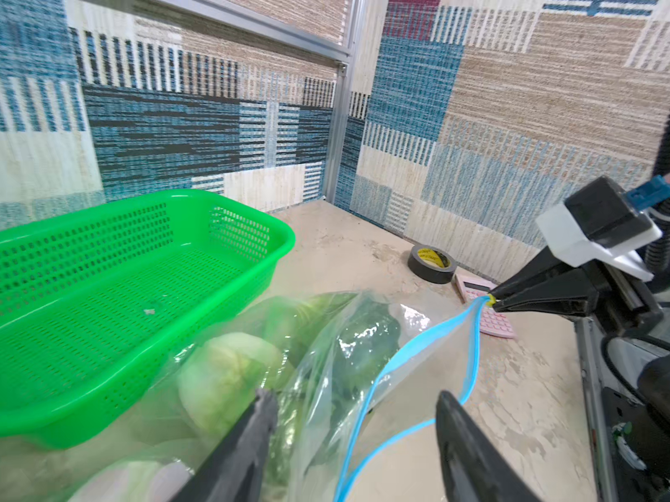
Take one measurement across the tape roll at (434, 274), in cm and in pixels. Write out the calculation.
Actual size ≈ 10.1 cm
Edge pixels: (410, 255), (454, 274)
Size in the image = sqrt((454 - 410)^2 + (274 - 255)^2) = 48 px
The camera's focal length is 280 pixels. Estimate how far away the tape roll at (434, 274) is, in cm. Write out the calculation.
Distance = focal length * actual size / size in the image = 280 * 10.1 / 48 = 58.9 cm
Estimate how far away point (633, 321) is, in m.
0.222
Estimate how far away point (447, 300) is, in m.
0.543
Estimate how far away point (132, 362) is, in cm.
23.0
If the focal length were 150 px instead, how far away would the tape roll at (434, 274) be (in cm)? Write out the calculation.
Distance = focal length * actual size / size in the image = 150 * 10.1 / 48 = 31.6 cm
